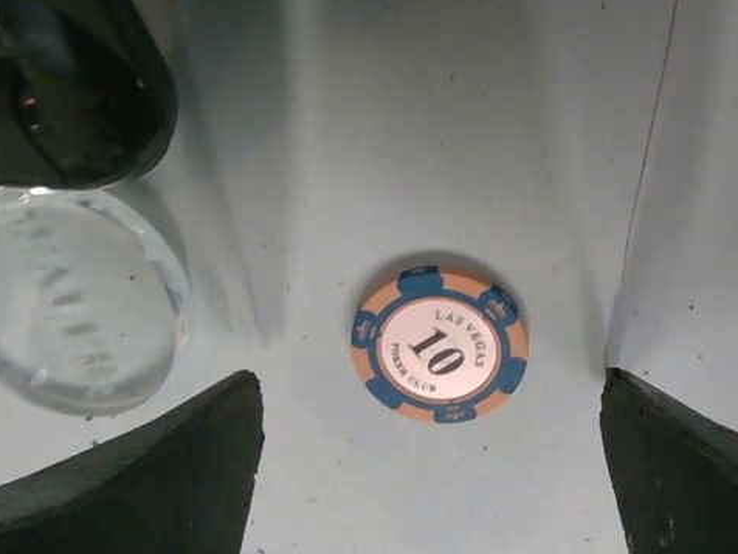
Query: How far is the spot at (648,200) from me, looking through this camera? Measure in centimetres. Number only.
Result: 13.0
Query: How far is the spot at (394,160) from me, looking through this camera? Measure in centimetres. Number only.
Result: 13.6
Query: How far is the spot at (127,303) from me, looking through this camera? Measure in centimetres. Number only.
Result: 15.7
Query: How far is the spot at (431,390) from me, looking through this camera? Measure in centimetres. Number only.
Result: 15.7
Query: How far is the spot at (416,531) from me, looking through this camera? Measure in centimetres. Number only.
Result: 17.8
